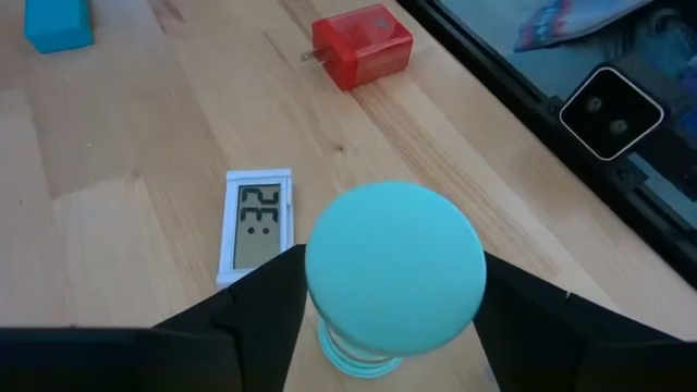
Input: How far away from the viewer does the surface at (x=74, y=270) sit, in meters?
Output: 0.175 m.
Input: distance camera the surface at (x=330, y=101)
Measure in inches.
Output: 9.5 in.
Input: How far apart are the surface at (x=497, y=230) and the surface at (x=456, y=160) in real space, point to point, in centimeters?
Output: 5.0 cm.
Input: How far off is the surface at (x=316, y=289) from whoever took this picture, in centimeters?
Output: 7.8 cm.
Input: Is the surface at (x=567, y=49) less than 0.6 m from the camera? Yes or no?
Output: Yes.
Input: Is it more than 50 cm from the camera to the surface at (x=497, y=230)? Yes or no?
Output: No.
